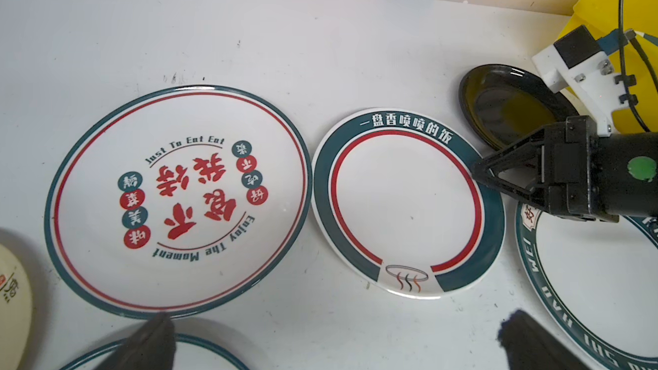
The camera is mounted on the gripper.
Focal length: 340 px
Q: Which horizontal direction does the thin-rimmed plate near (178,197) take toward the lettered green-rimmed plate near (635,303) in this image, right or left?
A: right
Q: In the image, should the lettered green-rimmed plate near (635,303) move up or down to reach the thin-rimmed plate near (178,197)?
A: up
